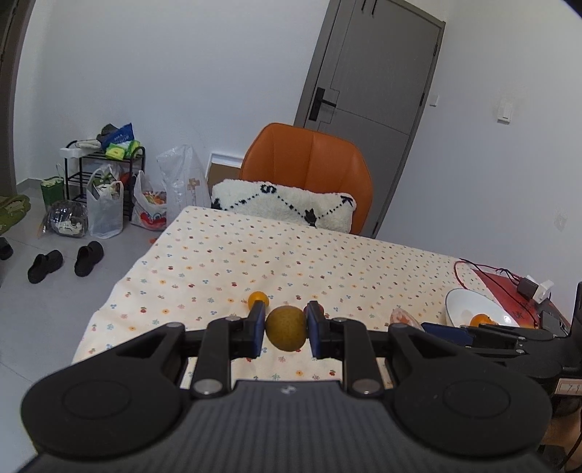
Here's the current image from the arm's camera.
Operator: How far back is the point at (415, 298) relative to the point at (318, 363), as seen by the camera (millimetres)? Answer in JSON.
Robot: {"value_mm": 152}
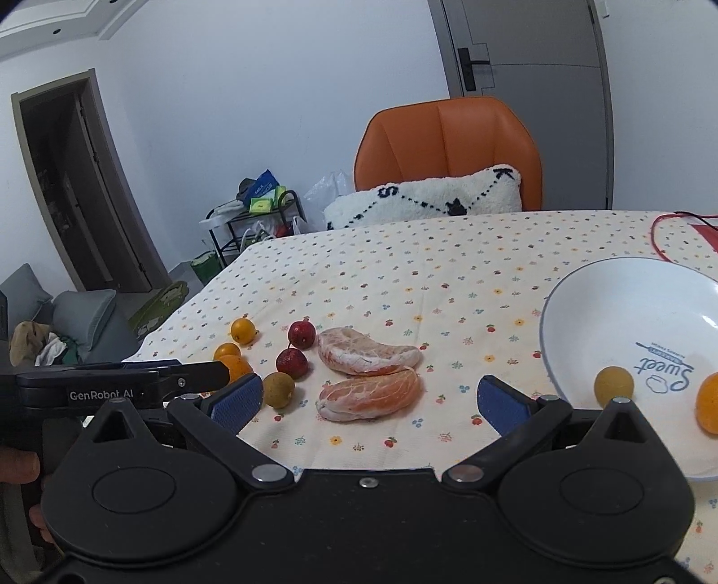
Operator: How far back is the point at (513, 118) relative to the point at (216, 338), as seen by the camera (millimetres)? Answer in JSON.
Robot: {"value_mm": 365}
